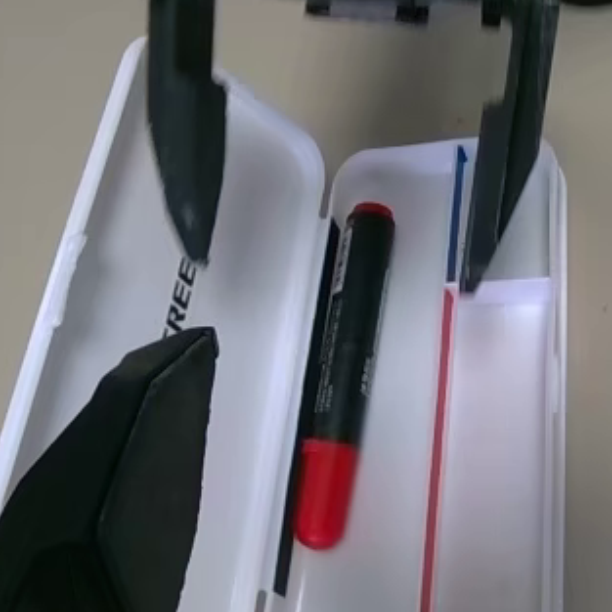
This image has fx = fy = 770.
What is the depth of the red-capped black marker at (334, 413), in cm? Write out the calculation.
Actual span: about 12.4 cm
Opposite edges: (312, 548), (370, 204)
Apparent span = sqrt((370 - 312)^2 + (548 - 204)^2) = 349 px
Depth = focal length * actual span / apparent span = 770 * 12.4 / 349 = 27.4 cm
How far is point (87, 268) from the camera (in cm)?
21.7
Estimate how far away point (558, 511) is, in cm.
23.2
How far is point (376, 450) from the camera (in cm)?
25.3
